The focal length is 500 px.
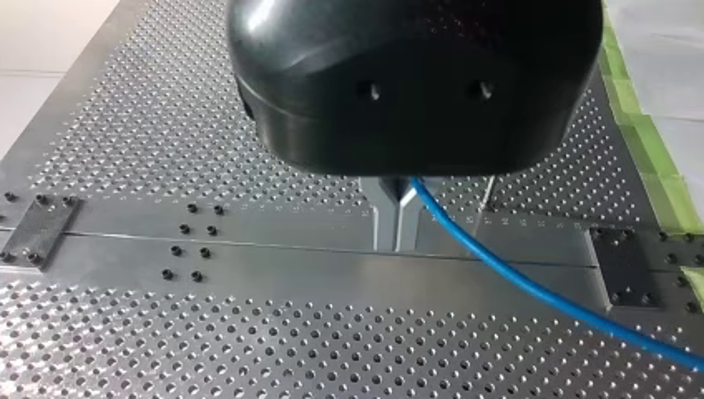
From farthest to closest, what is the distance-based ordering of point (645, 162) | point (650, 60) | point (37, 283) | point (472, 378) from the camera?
point (650, 60) → point (645, 162) → point (37, 283) → point (472, 378)

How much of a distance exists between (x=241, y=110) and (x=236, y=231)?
215 millimetres

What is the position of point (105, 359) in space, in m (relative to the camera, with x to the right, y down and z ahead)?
(-0.229, 0.131, 0.460)

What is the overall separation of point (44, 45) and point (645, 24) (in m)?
1.731

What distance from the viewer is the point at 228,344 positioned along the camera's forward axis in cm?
47.2

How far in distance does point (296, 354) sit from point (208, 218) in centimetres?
19.7

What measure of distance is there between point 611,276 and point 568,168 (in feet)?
0.536

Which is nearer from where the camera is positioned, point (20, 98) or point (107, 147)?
point (107, 147)

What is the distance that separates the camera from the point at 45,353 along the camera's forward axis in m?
0.463

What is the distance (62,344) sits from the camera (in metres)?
0.469

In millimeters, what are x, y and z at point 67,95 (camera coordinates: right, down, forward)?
(-406, -167, 708)

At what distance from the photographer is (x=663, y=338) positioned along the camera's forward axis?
1.593 feet

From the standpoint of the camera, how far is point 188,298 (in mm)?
505

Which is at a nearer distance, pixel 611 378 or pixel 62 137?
pixel 611 378

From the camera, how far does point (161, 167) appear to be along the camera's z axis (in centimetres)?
62.1

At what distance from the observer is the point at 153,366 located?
460 mm

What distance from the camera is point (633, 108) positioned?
71.1 centimetres

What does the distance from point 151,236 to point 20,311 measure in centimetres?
13.8

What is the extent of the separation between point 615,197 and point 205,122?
0.526 meters

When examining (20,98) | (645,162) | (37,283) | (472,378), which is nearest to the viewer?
(472,378)

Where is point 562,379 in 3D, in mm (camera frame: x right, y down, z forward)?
(184, 148, 457)

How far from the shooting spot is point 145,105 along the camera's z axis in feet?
2.288

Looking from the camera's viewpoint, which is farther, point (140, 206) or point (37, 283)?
point (140, 206)
